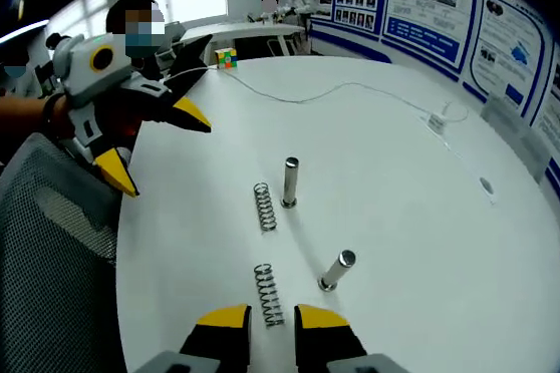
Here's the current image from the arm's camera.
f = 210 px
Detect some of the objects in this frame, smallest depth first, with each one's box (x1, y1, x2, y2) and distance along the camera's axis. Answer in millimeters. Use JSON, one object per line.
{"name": "metal spring", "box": [254, 264, 285, 328], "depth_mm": 158}
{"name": "silver metal pin", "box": [318, 250, 356, 292], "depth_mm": 158}
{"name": "silver metal pin", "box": [281, 157, 299, 209], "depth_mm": 212}
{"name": "metal spring", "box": [253, 182, 277, 232], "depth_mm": 214}
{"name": "white power strip", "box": [428, 112, 447, 135], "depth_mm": 319}
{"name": "colorful puzzle cube", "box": [215, 48, 237, 69], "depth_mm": 502}

